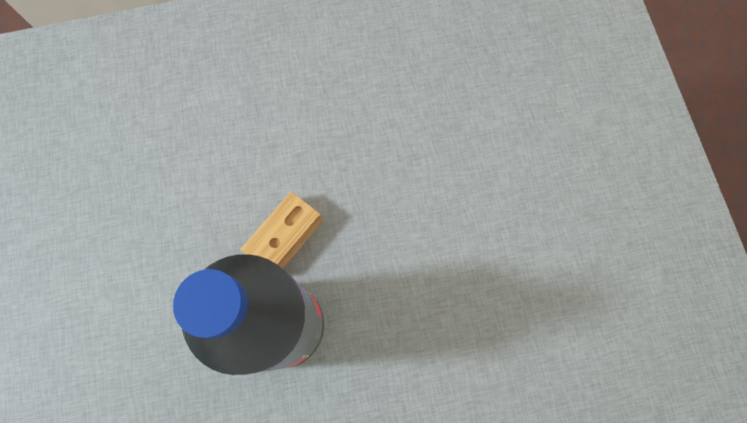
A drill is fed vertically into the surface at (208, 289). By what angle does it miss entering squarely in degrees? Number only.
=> 0
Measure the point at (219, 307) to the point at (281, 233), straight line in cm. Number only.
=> 19
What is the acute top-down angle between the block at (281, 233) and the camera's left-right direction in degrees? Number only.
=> 51
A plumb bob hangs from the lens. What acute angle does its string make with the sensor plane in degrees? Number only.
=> 75
